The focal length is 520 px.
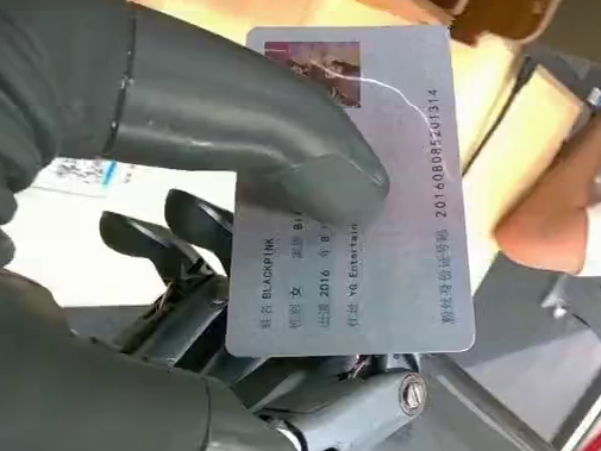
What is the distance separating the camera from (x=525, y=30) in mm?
199

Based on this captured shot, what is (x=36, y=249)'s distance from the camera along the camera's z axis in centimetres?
28.2

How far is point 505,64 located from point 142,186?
13.22 inches

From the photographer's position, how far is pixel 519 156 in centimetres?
54.5

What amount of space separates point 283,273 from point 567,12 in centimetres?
34.5

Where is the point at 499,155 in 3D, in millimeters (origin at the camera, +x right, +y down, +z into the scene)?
(209, -74, 518)

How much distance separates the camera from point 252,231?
0.426ft

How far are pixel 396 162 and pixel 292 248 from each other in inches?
1.33

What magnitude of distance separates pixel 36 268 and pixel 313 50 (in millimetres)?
213

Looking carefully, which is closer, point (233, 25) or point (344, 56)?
point (344, 56)

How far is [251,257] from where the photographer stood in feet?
0.420

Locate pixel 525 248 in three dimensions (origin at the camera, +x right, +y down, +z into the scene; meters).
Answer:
(0.263, 0.027, 0.571)

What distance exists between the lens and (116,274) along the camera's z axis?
0.316m

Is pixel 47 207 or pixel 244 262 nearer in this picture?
pixel 244 262

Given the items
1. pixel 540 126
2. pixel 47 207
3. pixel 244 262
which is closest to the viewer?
pixel 244 262

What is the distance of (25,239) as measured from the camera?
27.6cm

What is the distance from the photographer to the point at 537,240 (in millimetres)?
560

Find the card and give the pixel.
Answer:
[383,232]
